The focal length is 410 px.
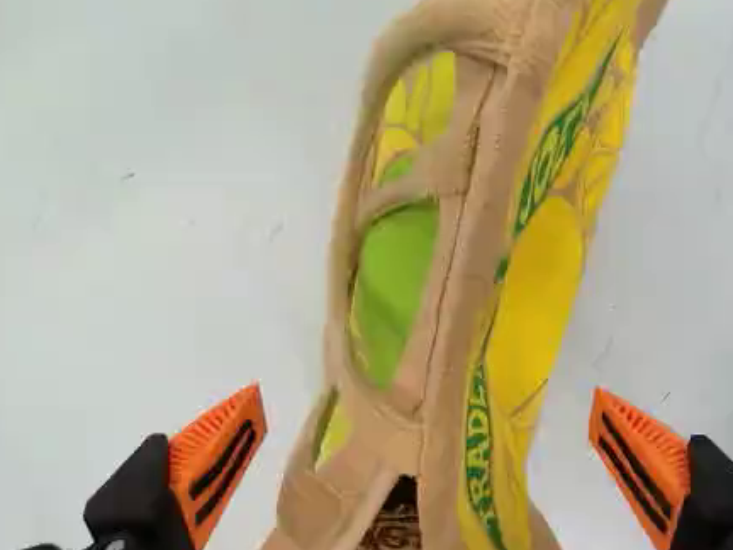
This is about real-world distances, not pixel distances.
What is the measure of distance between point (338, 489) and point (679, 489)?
0.114 meters

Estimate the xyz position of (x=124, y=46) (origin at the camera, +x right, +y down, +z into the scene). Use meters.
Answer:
(-0.228, -0.216, 0.444)

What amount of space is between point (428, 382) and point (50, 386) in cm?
52.2

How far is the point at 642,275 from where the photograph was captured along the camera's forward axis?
38.2cm

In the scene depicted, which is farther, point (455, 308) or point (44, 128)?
point (44, 128)

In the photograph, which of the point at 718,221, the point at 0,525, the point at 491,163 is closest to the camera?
the point at 491,163

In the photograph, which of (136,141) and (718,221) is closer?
(718,221)

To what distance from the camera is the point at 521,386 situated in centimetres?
31.3

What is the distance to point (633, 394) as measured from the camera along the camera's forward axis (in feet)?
1.286

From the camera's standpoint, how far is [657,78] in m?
0.367

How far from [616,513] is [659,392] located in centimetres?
15.0

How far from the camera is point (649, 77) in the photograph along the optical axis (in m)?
0.369

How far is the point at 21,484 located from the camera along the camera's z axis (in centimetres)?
51.0

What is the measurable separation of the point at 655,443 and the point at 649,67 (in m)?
0.396

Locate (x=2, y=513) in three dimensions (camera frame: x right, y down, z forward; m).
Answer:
(-0.436, 0.288, 0.518)

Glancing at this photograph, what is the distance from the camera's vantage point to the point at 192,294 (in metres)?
0.455

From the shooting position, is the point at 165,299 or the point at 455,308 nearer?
the point at 455,308

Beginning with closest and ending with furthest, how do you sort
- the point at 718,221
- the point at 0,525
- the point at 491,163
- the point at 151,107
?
the point at 491,163 < the point at 718,221 < the point at 151,107 < the point at 0,525

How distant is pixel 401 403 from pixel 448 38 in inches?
4.90

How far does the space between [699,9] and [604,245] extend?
233 millimetres

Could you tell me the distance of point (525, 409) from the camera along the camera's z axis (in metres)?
0.339

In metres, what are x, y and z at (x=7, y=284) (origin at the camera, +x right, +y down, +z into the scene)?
(-0.379, 0.013, 0.487)

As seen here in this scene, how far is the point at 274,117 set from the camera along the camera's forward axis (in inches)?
16.75
